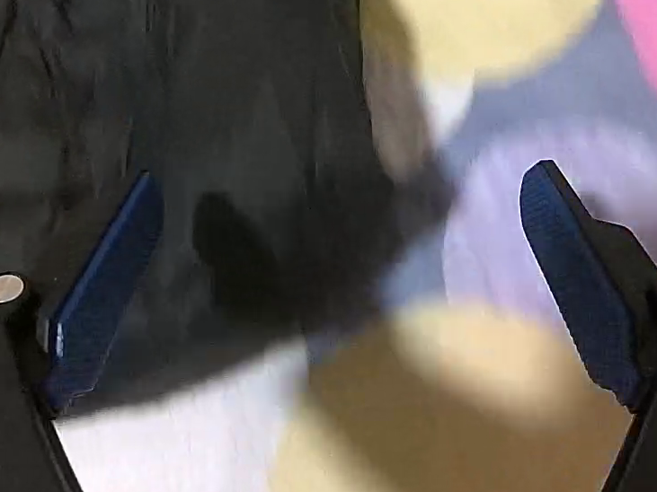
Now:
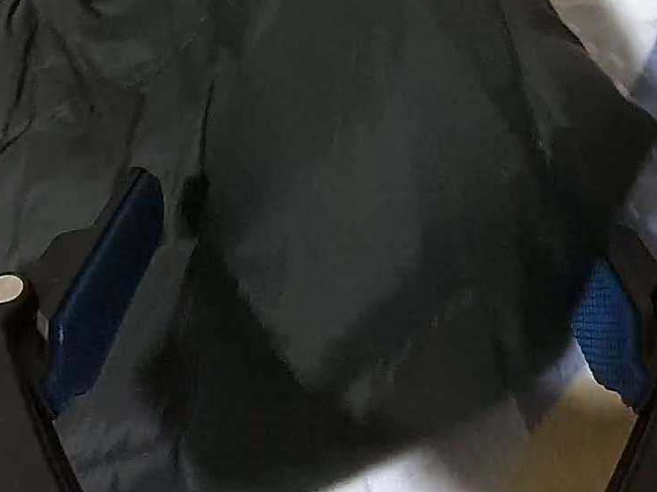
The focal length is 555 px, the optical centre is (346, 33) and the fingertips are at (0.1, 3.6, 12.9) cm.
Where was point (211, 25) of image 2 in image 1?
[153, 55]
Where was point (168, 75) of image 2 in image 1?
[113, 84]
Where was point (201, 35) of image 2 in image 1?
[144, 61]
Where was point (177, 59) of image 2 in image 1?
[122, 74]
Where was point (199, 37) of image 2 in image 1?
[142, 61]
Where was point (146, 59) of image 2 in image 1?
[99, 68]
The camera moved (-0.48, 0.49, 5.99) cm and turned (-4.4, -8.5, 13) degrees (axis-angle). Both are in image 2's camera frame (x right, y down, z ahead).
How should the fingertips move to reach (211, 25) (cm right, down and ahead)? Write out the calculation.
Same point in image 1: (153, 55)
Lens distortion: too large to triangulate
Depth: about 15.2 cm
Right of the camera = (x - centre x) * depth / focal length = (211 - 346) * 15.2 / 555 = -3.7 cm
Down from the camera = (y - centre y) * depth / focal length = (25 - 33) * 15.2 / 555 = -0.2 cm
From the fingertips = (right, down, depth) - fingertips = (-3.7, -0.2, 15.2) - (0.1, 3.6, 12.9) = (-3.8, -3.8, 2.3) cm
Between the fingers? no
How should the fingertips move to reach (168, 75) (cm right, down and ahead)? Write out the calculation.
Same point in image 1: (113, 84)
Lens distortion: too large to triangulate
Depth: about 15.5 cm
Right of the camera: about -5.2 cm
Down from the camera: about 1.2 cm
From the fingertips = (right, down, depth) - fingertips = (-5.2, 1.2, 15.5) - (0.1, 3.6, 12.9) = (-5.3, -2.4, 2.6) cm
Between the fingers? no
